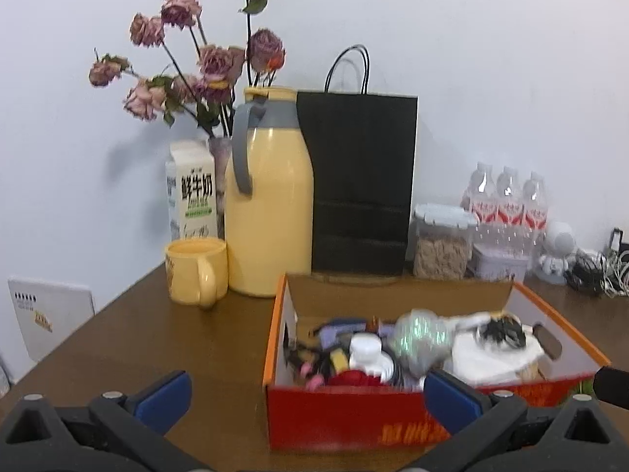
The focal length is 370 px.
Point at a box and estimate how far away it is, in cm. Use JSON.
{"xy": [325, 420], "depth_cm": 25.5}
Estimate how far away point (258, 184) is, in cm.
49.0
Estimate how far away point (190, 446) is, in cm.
27.1
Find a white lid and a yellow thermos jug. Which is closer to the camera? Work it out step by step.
White lid: pixel (434, 214), depth ~ 59.8 cm
Yellow thermos jug: pixel (268, 208), depth ~ 50.8 cm
Compare the depths: 50.8 < 59.8
Closer: yellow thermos jug
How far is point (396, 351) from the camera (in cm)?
33.5
